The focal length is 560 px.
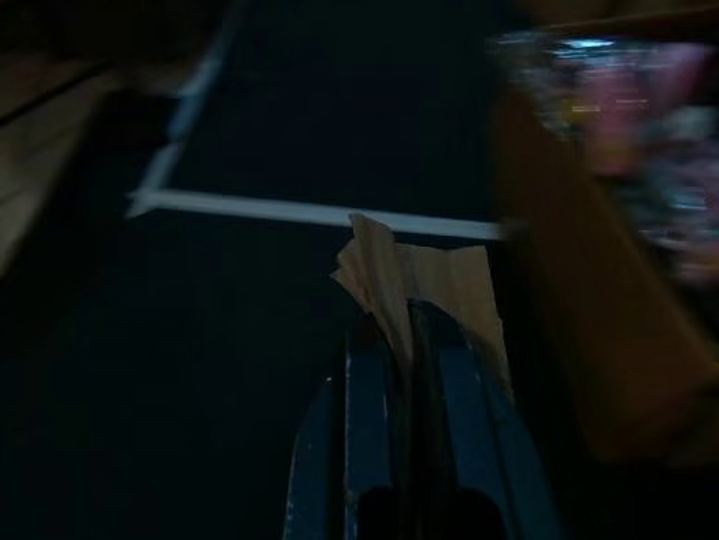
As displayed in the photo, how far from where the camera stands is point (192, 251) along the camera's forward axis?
93.8 cm

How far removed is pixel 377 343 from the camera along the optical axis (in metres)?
0.09

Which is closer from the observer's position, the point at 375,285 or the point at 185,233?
the point at 375,285

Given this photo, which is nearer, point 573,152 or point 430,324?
point 430,324

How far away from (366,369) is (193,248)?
2.965 feet

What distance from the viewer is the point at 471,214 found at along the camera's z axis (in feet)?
3.16

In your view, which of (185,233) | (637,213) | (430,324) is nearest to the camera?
(430,324)

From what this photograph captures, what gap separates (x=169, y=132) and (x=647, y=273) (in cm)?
90.6

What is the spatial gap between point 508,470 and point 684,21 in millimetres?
821

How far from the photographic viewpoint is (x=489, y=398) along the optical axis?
0.246ft

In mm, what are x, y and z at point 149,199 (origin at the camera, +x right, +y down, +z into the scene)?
(-377, -128, 1003)

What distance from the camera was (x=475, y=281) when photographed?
135 millimetres

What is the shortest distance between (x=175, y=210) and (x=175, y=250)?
87 millimetres

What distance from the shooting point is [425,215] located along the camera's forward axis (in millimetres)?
966

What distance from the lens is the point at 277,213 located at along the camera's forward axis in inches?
38.48

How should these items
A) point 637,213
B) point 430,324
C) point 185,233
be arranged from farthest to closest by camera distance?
point 185,233 > point 637,213 > point 430,324

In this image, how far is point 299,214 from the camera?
3.196ft

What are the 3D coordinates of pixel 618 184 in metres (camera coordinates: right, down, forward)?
(0.266, -0.088, 0.576)

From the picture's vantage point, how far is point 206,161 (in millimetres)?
1051

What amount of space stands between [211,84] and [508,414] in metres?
1.22

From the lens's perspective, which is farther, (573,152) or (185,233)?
(185,233)

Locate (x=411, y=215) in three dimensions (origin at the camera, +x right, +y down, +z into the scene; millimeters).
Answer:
(90, -94, 968)

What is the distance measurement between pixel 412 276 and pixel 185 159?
101.4 cm
